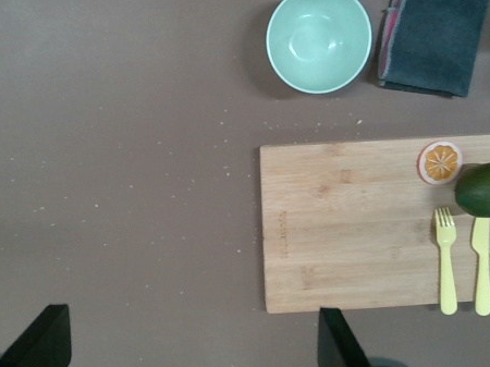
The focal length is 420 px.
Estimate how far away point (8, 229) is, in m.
0.58
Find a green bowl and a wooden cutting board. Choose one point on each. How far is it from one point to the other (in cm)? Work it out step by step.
Green bowl: at (318, 31), depth ≈ 50.9 cm
Wooden cutting board: at (347, 206), depth ≈ 55.5 cm
Offset across the image ≈ 22.2 cm
Depth offset = 55.5 − 50.9 = 4.6 cm
Straight-line distance = √(offset across the image² + depth offset²) = √(22.2² + 4.6²) = 22.7 cm
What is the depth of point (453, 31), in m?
0.51
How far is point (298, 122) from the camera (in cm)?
54.7
